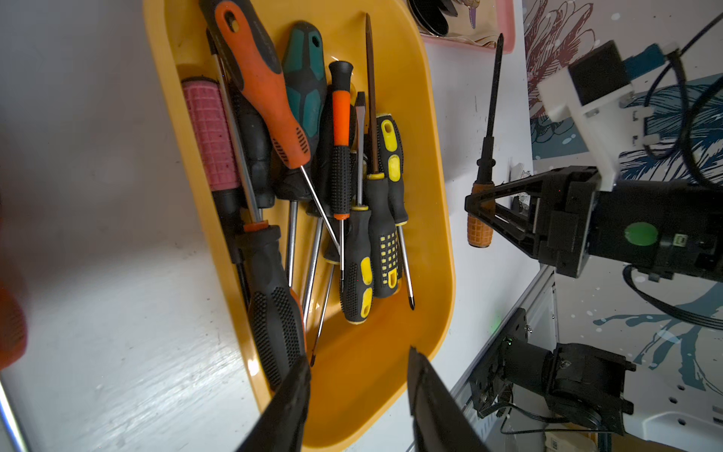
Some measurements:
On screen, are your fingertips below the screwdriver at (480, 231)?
yes

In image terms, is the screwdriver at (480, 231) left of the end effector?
no

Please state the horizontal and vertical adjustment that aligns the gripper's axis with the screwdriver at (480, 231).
right by 117 mm / down by 30 mm

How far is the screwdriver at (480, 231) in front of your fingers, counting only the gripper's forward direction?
152 mm

